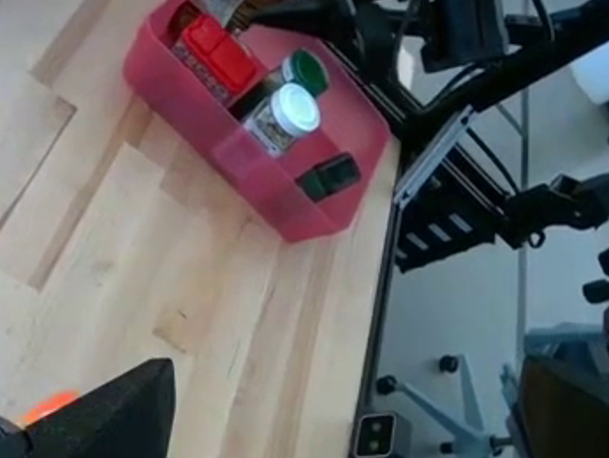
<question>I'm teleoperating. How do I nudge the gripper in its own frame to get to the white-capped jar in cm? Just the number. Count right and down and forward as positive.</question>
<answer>[-2.4, -1.7, +39.6]</answer>
